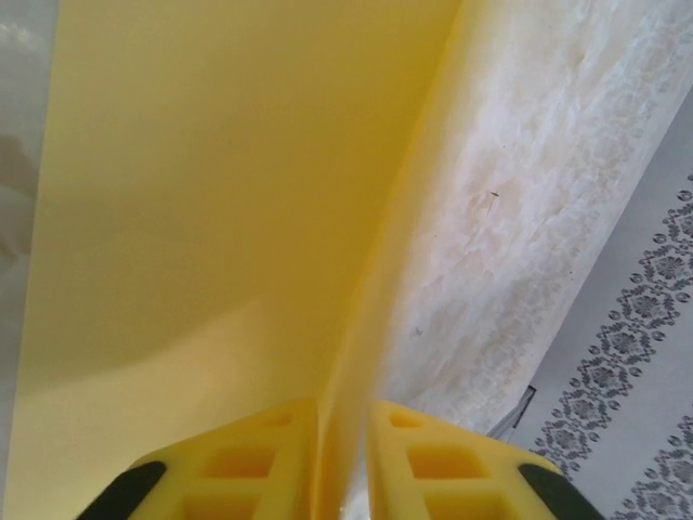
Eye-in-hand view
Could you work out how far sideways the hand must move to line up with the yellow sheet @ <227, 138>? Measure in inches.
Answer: Left 0.9 in
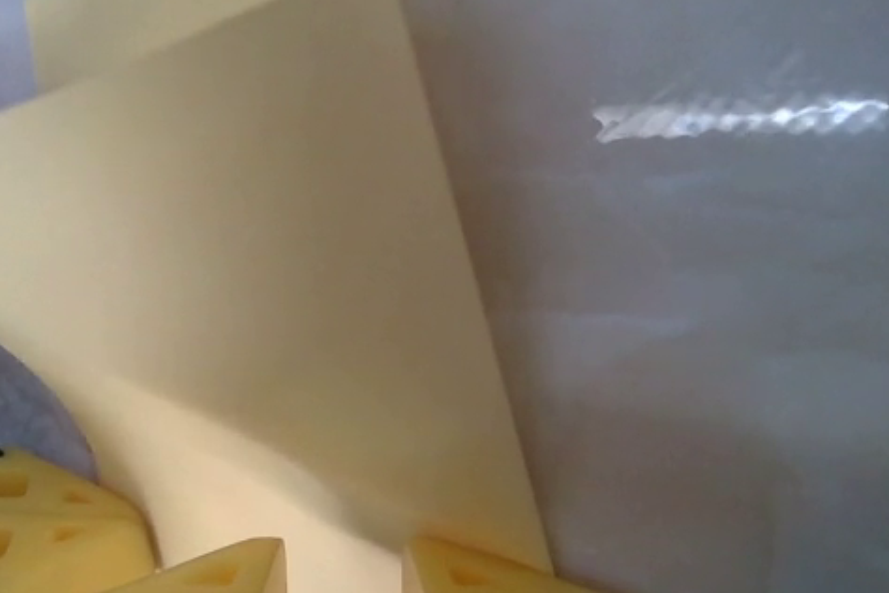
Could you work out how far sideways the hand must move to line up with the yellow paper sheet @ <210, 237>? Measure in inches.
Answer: Left 0.7 in
